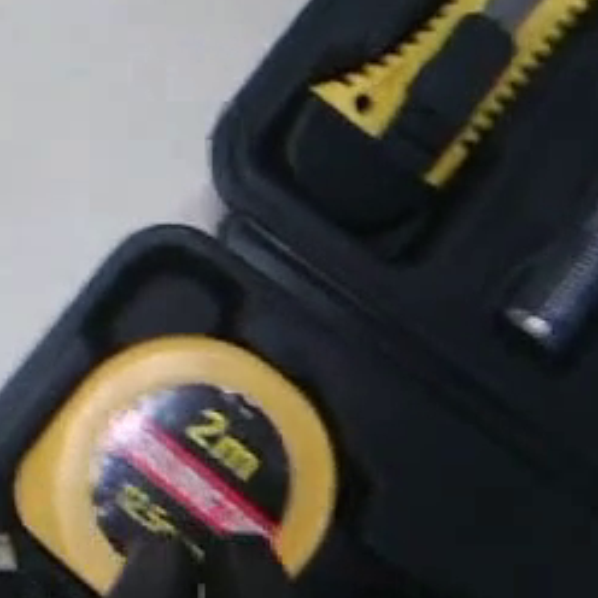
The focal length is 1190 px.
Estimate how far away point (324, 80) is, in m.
0.263
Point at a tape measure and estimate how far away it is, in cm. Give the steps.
Location: (184, 442)
Edges: (18, 476), (332, 445)
Size in pixels = √((332 - 18)² + (476 - 445)²) = 316 px
Physical size ≈ 6.5 cm
Depth = focal length × physical size / size in pixels = 1190 × 6.5 / 316 = 24.5 cm
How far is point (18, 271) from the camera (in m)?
0.280
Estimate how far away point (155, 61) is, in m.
0.285
